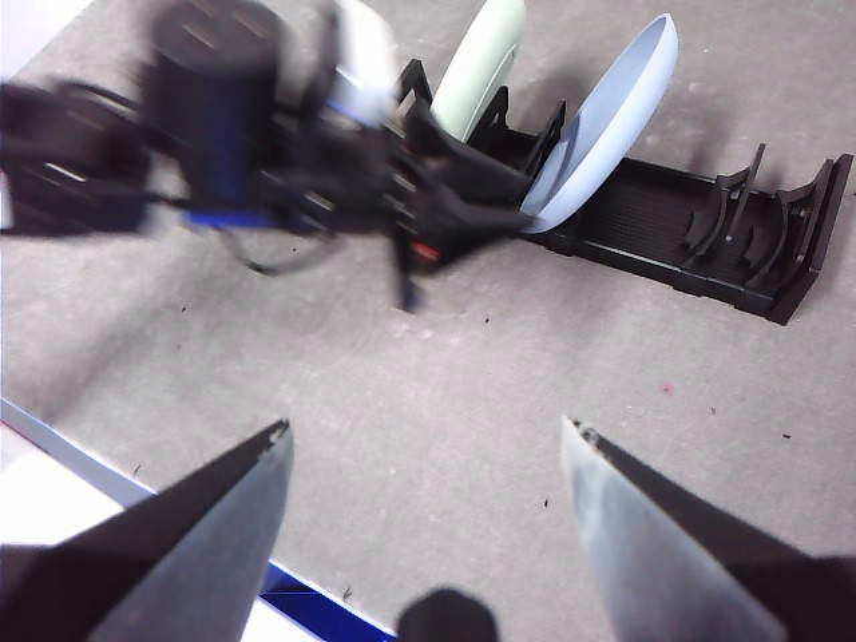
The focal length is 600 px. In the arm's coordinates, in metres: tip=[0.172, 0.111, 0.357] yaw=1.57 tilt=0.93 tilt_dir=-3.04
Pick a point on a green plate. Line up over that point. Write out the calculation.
Green plate: pixel (488, 55)
Going straight down, the gripper lands at: (500, 611)
Gap right in the image ≈ 0.016 m
Gap up in the image ≈ 0.351 m
Image right, in the arm's axes = (cos(yaw), sin(yaw)) = (cos(1.57), sin(1.57)) = (0.001, 1.000)
Image up, in the arm's axes = (-sin(yaw), cos(yaw)) = (-1.000, 0.001)
Move = gap right * image right + gap up * image up = 0.016 * (0.001, 1.000) + 0.351 * (-1.000, 0.001) = (-0.351, 0.016) m
Goal = tip + move = (0.172, 0.111) + (-0.351, 0.016) = (-0.179, 0.127) m
Distance to move = sqrt((-0.351)^2 + 0.016^2) = 0.351 m
Lined up to begin with (within 0.02 m)? 0.351 >= 0.02, so no
